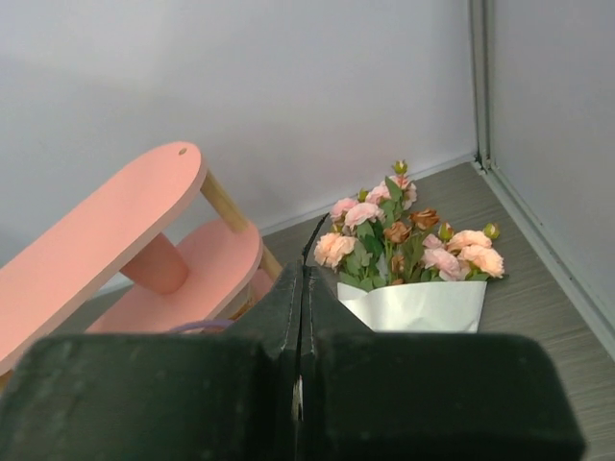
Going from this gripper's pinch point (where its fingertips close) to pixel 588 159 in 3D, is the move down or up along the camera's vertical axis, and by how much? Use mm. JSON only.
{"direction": "up", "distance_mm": 110}

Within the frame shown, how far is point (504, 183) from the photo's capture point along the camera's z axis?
2.485 ft

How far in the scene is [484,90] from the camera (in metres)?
0.702

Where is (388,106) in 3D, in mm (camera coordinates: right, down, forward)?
(155, -241, 729)

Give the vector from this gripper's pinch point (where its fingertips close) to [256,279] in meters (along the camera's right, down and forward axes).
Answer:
(-0.104, 0.083, 0.612)

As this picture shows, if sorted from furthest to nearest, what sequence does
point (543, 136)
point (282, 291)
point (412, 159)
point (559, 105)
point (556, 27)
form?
point (412, 159) > point (543, 136) > point (559, 105) > point (556, 27) > point (282, 291)

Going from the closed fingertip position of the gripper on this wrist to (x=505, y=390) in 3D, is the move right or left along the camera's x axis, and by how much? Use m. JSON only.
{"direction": "right", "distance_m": 0.019}

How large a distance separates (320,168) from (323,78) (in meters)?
0.196

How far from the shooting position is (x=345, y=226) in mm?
744

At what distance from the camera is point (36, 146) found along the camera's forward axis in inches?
27.59

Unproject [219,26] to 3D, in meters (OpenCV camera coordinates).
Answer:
(-0.143, -0.326, 0.597)

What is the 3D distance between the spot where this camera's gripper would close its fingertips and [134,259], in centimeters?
43.9

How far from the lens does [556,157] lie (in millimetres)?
560

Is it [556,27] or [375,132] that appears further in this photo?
[375,132]

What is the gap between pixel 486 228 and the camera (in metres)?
0.656

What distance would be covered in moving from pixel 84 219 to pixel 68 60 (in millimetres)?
296

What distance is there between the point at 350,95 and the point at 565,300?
0.494m

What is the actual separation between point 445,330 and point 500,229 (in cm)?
25.5

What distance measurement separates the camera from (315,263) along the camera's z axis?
2.542 ft

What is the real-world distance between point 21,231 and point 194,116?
502mm

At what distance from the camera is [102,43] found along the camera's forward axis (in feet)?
1.949

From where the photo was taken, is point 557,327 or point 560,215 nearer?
point 557,327

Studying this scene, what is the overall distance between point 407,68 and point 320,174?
10.72 inches

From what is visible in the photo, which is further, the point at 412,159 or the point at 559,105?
the point at 412,159

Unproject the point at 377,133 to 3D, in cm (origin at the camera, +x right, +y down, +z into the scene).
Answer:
(13.9, -19.8, 76.8)

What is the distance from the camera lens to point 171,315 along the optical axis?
56.0 centimetres

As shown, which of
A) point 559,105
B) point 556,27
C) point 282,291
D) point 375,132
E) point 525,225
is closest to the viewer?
point 282,291
